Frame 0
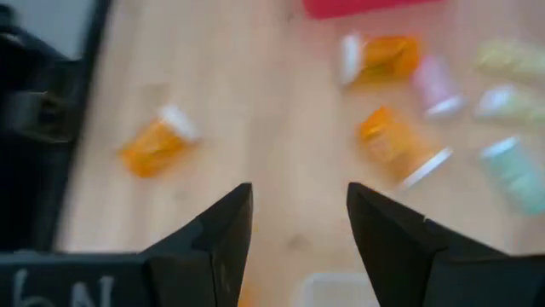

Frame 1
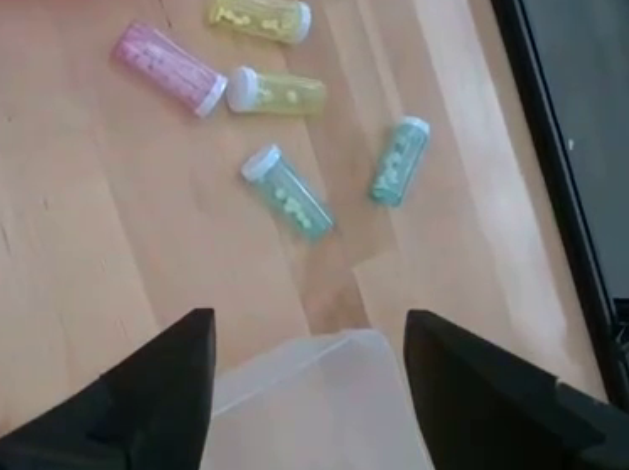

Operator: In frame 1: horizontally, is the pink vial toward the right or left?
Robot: left
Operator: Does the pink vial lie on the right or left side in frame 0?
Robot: right
